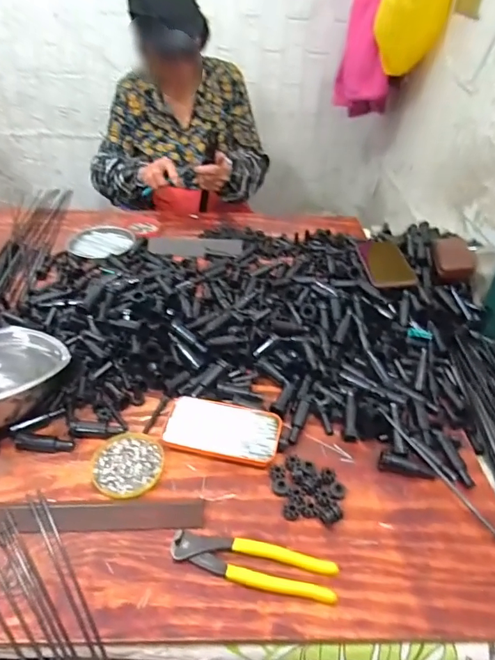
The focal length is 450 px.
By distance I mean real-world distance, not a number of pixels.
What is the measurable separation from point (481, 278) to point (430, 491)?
444 millimetres

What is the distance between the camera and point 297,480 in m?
0.53

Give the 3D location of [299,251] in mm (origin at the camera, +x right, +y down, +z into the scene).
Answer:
(113, -170, 978)

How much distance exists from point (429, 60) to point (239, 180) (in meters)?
0.62

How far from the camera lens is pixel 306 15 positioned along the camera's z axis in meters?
1.56

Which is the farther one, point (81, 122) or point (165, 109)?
point (81, 122)

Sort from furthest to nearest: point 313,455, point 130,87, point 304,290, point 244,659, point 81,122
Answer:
point 81,122 → point 130,87 → point 304,290 → point 313,455 → point 244,659

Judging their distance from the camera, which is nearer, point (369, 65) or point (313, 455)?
point (313, 455)

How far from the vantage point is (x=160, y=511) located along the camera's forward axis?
506 mm

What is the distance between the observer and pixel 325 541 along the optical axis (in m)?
0.48

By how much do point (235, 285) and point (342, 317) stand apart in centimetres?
22.2

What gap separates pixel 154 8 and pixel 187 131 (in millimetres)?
304

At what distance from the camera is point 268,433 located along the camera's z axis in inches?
22.37

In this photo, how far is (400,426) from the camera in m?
0.58

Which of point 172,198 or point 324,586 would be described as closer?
point 324,586

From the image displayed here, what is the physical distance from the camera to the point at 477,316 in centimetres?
76.3

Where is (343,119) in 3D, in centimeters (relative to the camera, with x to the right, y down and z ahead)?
(38.0, -83.0, 178.5)

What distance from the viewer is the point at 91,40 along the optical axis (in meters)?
1.62

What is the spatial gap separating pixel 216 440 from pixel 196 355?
0.15 m

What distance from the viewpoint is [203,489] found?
1.727ft

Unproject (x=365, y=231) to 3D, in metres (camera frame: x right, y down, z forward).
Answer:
(0.284, -0.236, 1.086)

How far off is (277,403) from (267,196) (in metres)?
1.67

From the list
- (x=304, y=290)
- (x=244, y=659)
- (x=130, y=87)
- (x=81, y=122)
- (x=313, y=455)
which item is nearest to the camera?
(x=244, y=659)
